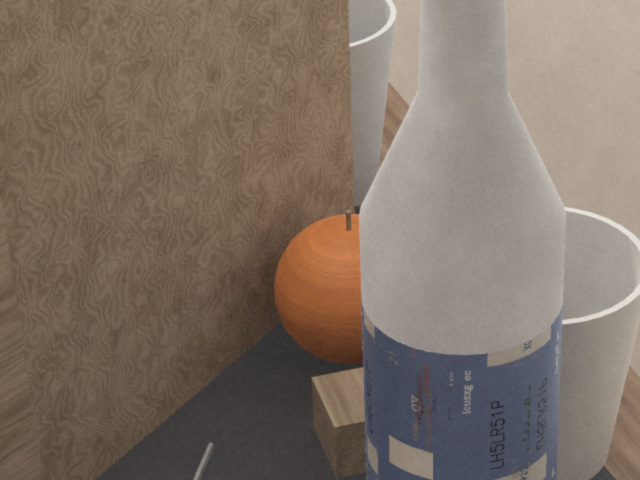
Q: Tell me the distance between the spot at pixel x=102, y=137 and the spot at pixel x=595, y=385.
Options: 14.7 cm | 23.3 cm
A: 23.3 cm
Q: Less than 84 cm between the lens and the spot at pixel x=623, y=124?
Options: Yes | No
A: No
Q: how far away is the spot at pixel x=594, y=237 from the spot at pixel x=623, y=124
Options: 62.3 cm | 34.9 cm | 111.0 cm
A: 62.3 cm
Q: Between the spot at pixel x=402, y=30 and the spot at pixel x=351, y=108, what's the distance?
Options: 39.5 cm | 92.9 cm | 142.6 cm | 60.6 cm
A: 92.9 cm
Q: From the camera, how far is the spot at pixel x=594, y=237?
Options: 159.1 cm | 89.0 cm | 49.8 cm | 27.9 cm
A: 89.0 cm
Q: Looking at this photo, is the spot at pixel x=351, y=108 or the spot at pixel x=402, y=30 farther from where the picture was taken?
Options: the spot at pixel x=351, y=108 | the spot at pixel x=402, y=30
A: the spot at pixel x=402, y=30
